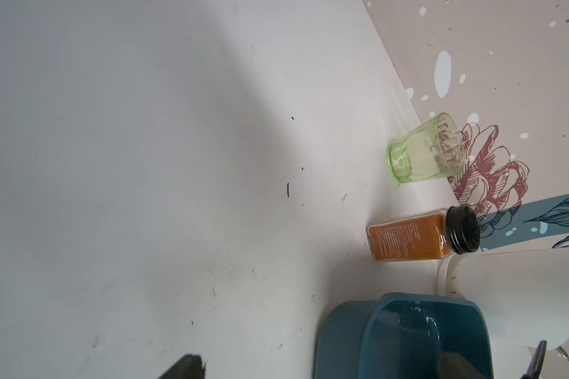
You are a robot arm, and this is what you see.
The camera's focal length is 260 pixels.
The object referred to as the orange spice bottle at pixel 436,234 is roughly 112mm long.
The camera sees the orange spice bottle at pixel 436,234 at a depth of 245mm.
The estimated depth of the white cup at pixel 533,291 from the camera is 300mm.
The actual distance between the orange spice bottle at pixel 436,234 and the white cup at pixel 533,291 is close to 162mm.
